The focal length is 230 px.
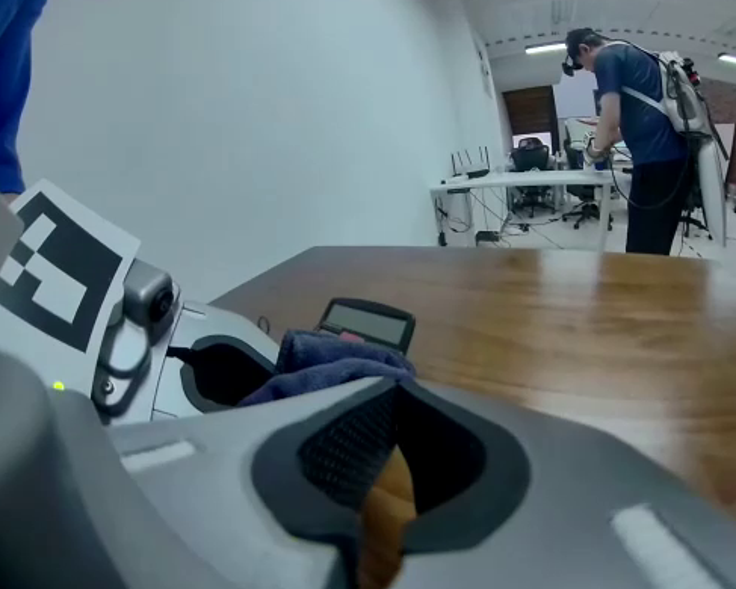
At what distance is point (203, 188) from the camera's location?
0.474 metres

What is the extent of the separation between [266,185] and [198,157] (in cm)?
19.6

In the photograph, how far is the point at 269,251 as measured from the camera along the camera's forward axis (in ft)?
2.080

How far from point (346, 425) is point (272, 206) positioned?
0.673 meters

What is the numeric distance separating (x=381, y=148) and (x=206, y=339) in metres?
1.021

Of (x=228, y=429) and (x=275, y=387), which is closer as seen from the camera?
(x=228, y=429)

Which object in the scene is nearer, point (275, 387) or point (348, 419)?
point (348, 419)

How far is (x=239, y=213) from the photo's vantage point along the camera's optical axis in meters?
0.554

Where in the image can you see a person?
[647, 130]

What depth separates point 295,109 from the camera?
23.17 inches

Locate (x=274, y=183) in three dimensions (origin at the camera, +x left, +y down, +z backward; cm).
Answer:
(28.1, -31.5, -60.5)

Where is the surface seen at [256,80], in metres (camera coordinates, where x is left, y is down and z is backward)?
(0.355, -0.608, -0.477)

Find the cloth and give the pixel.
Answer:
(334,363)

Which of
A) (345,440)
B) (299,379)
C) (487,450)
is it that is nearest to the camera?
(487,450)

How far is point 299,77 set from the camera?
1.847ft

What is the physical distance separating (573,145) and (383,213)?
1536 millimetres

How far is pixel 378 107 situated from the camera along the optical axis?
2.721ft

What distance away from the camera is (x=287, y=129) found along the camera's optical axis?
0.591m

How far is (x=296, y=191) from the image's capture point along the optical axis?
66.2 centimetres
